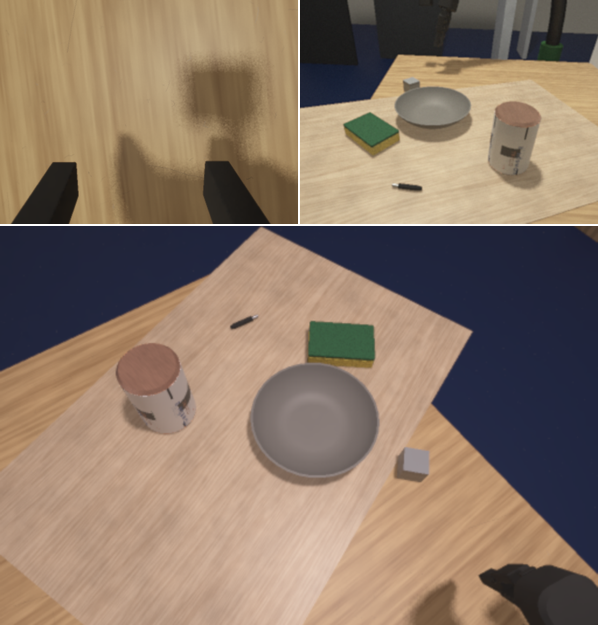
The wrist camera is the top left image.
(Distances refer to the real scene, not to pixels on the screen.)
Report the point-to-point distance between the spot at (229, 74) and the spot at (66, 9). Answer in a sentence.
My estimate is 4.8 inches.
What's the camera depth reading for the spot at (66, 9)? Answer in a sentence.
It's 7.7 inches away.
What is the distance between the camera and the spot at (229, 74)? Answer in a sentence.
It's 7.0 inches away.
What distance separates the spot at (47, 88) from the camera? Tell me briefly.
Roughly 8.1 inches from the viewpoint.
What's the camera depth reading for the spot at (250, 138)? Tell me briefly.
7.1 inches, roughly.
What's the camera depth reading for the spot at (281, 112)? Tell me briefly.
Roughly 6.9 inches from the viewpoint.
